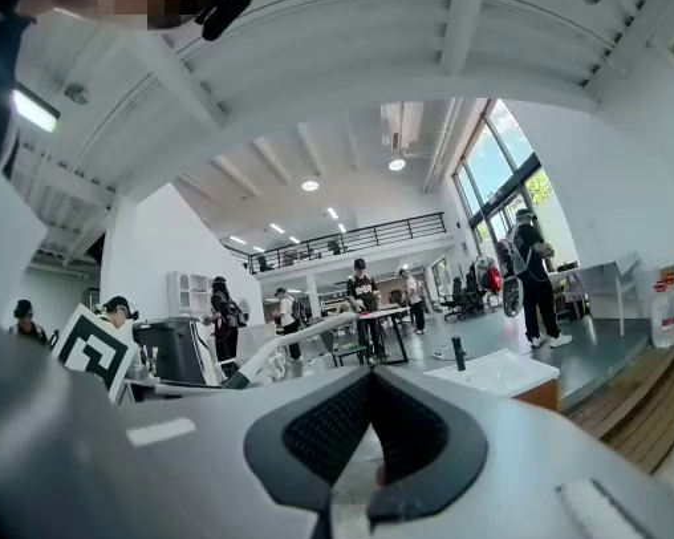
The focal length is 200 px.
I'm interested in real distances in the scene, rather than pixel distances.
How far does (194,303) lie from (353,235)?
5201 mm

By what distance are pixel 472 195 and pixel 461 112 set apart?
2.181m

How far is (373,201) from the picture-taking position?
22.715 feet

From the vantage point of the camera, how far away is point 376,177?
270.36 inches

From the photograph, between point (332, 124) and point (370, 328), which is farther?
point (332, 124)

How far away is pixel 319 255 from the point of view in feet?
23.464

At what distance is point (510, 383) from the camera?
53.8 cm

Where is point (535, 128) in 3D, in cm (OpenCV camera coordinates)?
(271.0, -205.7, 160.9)

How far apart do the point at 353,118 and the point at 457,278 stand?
17.307 feet

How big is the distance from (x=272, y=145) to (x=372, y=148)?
124.16 inches

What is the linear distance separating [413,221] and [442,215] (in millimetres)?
1039

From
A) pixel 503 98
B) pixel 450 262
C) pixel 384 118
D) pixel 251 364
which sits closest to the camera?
pixel 251 364

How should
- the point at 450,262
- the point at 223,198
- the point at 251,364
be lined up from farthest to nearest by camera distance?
the point at 223,198
the point at 450,262
the point at 251,364

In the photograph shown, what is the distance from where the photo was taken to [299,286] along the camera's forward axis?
740.8 centimetres

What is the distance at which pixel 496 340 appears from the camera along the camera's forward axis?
2042 millimetres

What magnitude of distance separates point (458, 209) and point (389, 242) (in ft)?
8.001

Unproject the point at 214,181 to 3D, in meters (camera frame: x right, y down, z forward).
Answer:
(-4.504, -3.101, 6.519)

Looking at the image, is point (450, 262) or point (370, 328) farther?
point (450, 262)

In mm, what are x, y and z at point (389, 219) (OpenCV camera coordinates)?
(1813, -1766, 6743)

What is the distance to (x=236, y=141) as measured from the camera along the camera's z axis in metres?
1.390

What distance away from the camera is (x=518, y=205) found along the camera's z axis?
112.27 inches

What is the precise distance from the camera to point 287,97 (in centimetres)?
117.7
